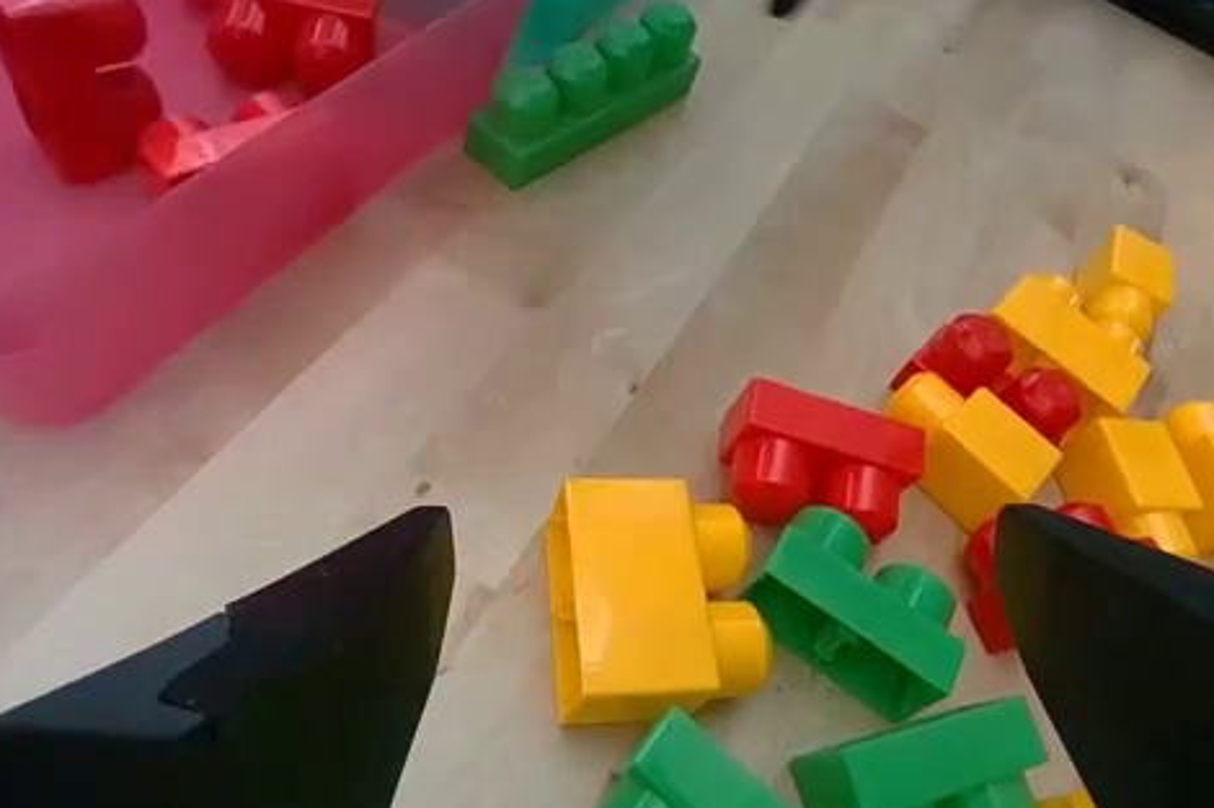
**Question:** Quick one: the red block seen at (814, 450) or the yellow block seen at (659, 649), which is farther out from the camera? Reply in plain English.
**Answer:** Given the yellow block seen at (659, 649) and the red block seen at (814, 450), the farther one from the lens is the red block.

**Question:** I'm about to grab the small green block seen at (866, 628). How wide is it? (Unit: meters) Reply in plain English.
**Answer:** The small green block seen at (866, 628) measures 0.041 m across.

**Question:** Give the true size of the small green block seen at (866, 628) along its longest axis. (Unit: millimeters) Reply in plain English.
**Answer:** The longest side of the small green block seen at (866, 628) is approximately 64 mm.

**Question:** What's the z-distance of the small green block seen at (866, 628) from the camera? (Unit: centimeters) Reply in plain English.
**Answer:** The camera is separated from the small green block seen at (866, 628) by 24.6 cm.

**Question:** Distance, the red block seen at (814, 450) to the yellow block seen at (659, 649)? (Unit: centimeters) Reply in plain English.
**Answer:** The straight-line distance between the red block seen at (814, 450) and the yellow block seen at (659, 649) is 9.0 cm.

